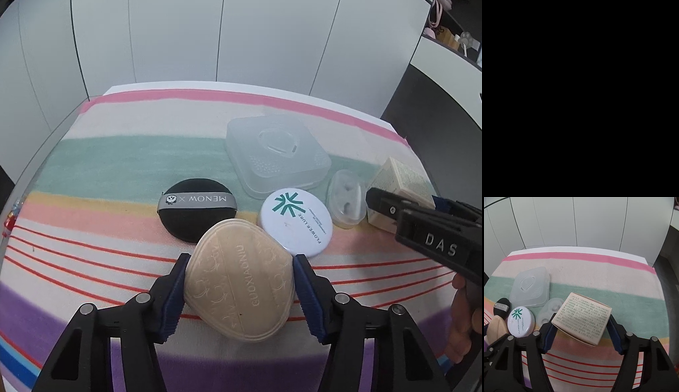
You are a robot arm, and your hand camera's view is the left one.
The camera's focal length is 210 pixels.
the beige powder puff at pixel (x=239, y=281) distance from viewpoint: 101 mm
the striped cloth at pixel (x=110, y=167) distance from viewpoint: 167 mm
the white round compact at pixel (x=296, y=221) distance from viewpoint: 139 mm
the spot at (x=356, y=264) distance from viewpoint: 140 mm
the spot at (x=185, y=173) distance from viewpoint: 172 mm
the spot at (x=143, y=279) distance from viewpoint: 116 mm
